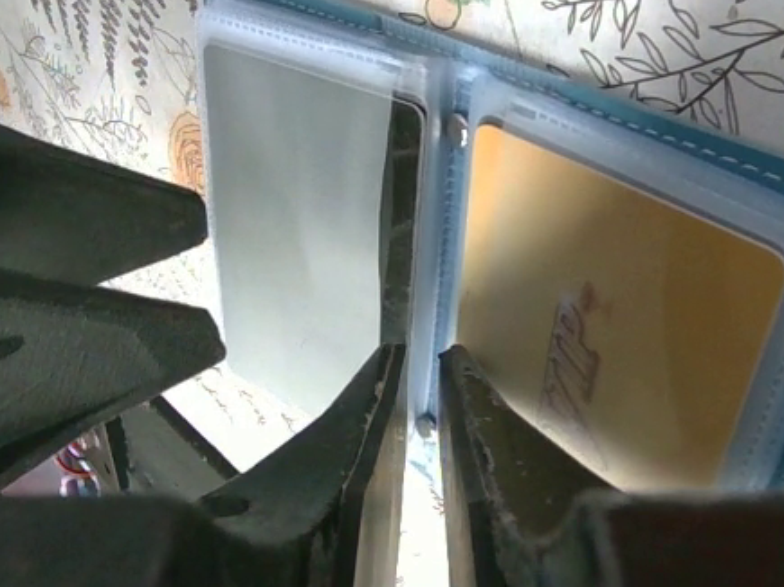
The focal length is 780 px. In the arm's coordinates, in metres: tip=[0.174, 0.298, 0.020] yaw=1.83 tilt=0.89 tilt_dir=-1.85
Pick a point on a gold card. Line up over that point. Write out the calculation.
Gold card: pixel (622, 296)
Going straight down, the gripper lands at: (478, 330)
Offset right in the picture ≈ 0.036 m
Offset up in the picture ≈ 0.024 m
Picture right, in the arm's axes = (cos(yaw), sin(yaw)) = (cos(1.83), sin(1.83)) = (-0.256, 0.967)
Picture up, in the arm's axes = (-sin(yaw), cos(yaw)) = (-0.967, -0.256)
Move = offset right * picture right + offset up * picture up = 0.036 * (-0.256, 0.967) + 0.024 * (-0.967, -0.256) = (-0.032, 0.029) m
New position = tip + move = (0.174, 0.298) + (-0.032, 0.029) = (0.142, 0.327) m
Length of the move = sqrt((-0.032)^2 + 0.029^2) = 0.043 m
Lined up before the move (within 0.02 m)? 0.043 >= 0.02, so no
